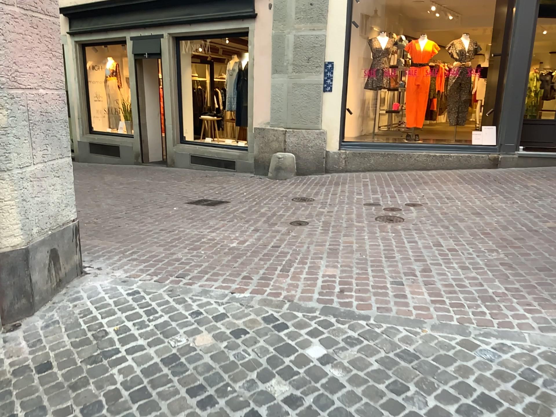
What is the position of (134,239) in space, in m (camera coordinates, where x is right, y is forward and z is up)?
(-1.30, 4.34, -0.28)

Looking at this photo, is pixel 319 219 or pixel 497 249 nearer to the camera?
pixel 497 249

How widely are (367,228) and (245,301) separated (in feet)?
6.57

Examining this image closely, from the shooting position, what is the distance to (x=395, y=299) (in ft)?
9.47

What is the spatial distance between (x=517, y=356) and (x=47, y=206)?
9.19ft

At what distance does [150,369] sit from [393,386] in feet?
3.79

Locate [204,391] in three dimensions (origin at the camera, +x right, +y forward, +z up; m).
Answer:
(-0.31, 2.10, -0.83)

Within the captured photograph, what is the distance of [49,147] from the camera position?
9.61 feet

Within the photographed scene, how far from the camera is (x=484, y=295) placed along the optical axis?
2906 millimetres

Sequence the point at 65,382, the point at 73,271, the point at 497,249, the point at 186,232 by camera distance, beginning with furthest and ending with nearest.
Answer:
the point at 186,232 → the point at 497,249 → the point at 73,271 → the point at 65,382

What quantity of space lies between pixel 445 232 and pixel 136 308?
9.38 feet

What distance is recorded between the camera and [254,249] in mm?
3951

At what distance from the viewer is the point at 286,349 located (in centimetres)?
238

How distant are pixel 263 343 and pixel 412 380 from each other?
0.77m

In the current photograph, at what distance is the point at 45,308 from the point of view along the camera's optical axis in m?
2.88

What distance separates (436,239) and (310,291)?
1615 millimetres

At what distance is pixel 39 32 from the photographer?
2768 millimetres

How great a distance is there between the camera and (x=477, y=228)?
4402 millimetres

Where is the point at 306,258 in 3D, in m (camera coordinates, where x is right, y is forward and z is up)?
(0.26, 3.70, -0.40)

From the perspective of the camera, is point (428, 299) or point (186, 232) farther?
point (186, 232)

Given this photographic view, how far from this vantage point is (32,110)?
2.75m

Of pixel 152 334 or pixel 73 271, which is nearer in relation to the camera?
pixel 152 334

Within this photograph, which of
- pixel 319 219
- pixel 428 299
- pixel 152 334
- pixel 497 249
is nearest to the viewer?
pixel 152 334
